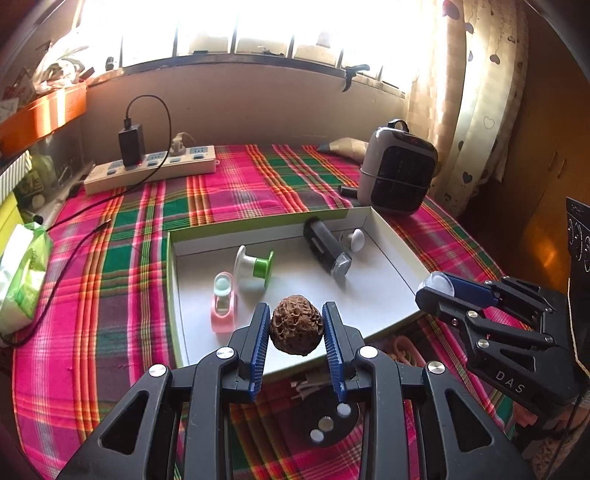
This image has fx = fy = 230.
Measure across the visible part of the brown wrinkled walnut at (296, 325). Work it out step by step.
Physical size: about 3.0 cm
Endpoints: (293, 354), (300, 295)
Size in the image = sqrt((300 - 293)^2 + (354 - 295)^2) = 59 px
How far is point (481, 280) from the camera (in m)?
0.28
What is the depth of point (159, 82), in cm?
33.6
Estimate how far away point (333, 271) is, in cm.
22.0
